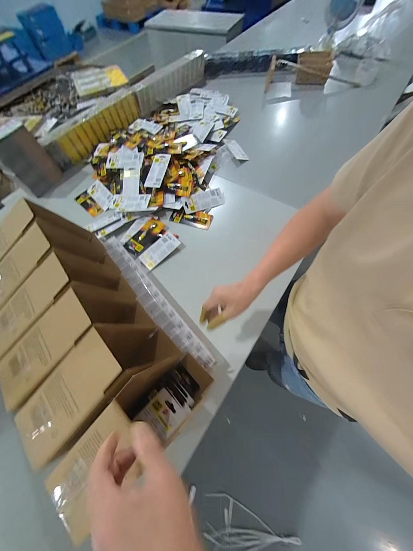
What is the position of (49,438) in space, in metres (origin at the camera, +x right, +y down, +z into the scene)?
(-0.237, 0.246, 0.288)

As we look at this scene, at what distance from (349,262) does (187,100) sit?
3.974 feet

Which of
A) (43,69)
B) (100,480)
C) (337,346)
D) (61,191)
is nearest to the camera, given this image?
(100,480)

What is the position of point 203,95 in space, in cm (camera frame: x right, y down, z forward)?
(-1.7, -96.6, 102.3)

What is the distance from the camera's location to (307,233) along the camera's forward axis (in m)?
0.37

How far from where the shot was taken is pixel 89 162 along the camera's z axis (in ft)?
2.79

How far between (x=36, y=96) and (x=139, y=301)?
1.60 metres

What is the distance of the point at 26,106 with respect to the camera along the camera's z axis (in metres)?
1.12

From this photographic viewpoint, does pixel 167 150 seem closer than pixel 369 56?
Yes

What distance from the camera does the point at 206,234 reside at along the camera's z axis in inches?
26.73

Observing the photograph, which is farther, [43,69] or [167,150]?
[43,69]

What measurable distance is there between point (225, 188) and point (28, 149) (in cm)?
73.6

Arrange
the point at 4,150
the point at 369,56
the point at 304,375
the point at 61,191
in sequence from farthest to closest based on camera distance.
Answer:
the point at 369,56 → the point at 61,191 → the point at 4,150 → the point at 304,375

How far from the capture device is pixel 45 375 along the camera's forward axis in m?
0.31

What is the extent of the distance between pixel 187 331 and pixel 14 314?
351mm

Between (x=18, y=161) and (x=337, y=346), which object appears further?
(x=18, y=161)

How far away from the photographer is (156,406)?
14.53 inches

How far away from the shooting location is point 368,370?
22.7 cm

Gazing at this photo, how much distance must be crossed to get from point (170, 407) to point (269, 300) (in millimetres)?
357

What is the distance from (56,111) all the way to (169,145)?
35.00 inches

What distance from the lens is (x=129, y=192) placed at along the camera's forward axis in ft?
2.40

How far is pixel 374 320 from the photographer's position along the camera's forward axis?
0.22 meters

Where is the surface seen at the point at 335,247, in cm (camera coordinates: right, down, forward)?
(19.4, -4.2, 28.6)
